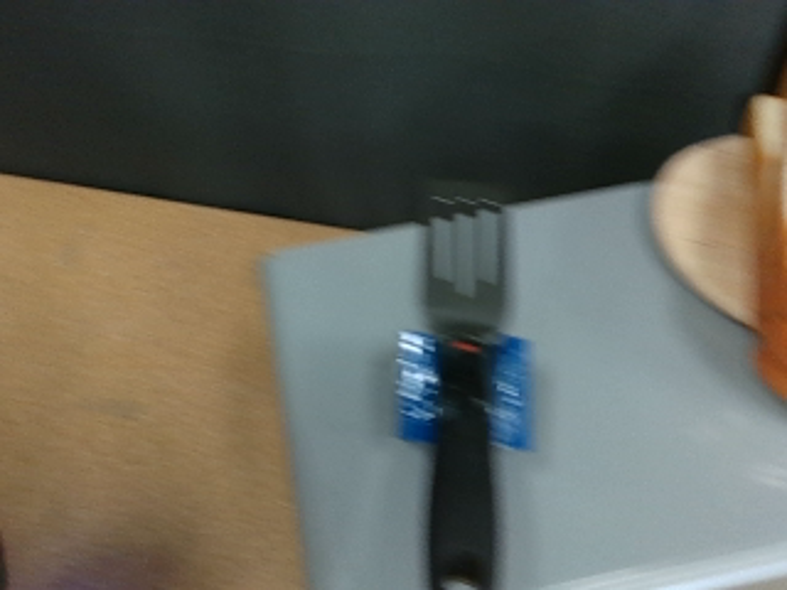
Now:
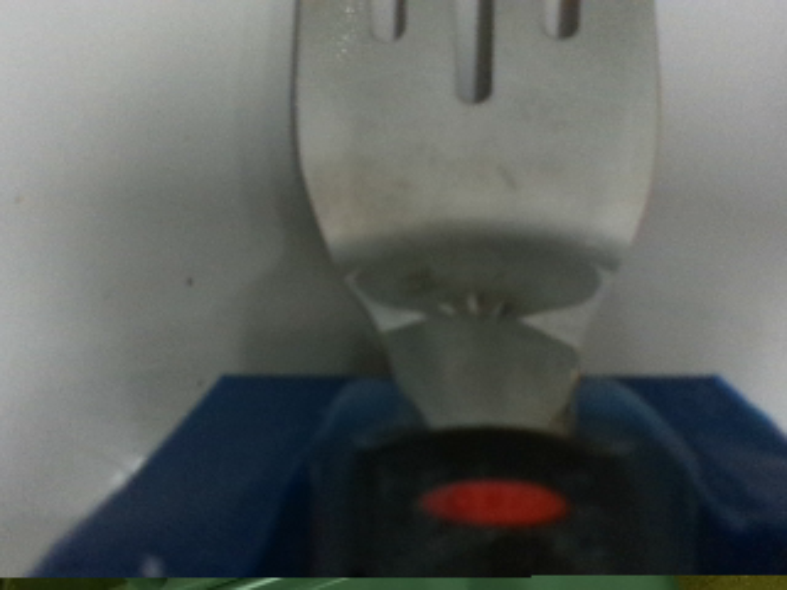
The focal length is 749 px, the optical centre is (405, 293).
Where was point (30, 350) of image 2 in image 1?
[349, 352]
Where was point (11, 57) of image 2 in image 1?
[342, 281]
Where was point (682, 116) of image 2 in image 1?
[519, 300]
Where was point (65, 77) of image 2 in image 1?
[357, 287]
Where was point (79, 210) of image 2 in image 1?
[362, 319]
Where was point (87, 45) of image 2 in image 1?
[363, 279]
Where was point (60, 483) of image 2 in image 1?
[358, 383]
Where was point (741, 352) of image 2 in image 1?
[533, 357]
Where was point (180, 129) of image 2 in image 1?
[388, 300]
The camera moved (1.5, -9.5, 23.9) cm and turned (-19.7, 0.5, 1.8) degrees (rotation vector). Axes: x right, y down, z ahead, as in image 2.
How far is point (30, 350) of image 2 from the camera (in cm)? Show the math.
Match in image 1: (349, 352)
Lens distortion: small
Without the rotation = (349, 352) rotated by (19.7, -0.5, -1.8) degrees = (338, 91)
Shift in x = 338 - 30 = 308 px
Pixels from centre = 338 - 405 = -67 px
Depth = (focal length · move right - pixels from centre · move ahead) / shift = (749 · 1.5 - (-67) · 23.9) / 308 = (1123.5 - (-1601.3)) / 308 = 2724.8 / 308 = 8.8 cm
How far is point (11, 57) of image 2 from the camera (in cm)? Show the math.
Match in image 1: (342, 281)
Lens distortion: small
Without the rotation = (342, 281) rotated by (19.7, -0.5, -1.8) degrees = (326, 13)
Shift in x = 326 - 11 = 315 px
Pixels from centre = 326 - 405 = -79 px
Depth = (focal length · move right - pixels from centre · move ahead) / shift = (749 · 1.5 - (-79) · 23.9) / 315 = (1123.5 - (-1888.1)) / 315 = 3011.6 / 315 = 9.6 cm
